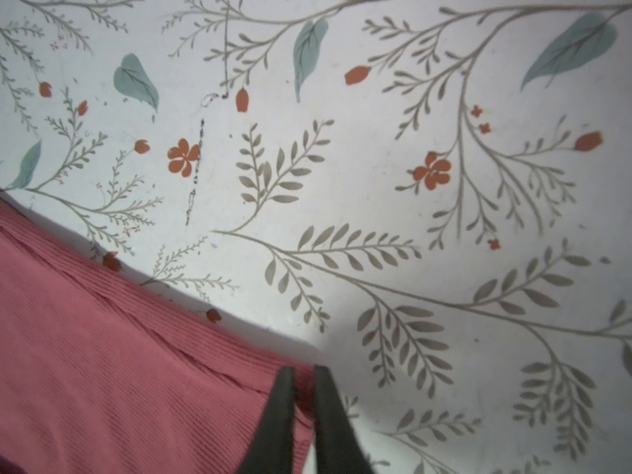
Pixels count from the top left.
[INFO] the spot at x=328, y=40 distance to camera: 4 inches.
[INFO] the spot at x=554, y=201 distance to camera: 4 inches.
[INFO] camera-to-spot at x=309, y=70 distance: 4 inches.
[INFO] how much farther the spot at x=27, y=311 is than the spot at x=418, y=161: 1 inch.
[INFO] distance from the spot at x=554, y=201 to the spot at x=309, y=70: 4 inches.
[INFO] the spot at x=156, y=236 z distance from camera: 5 inches.
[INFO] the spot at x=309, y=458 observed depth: 4 inches.
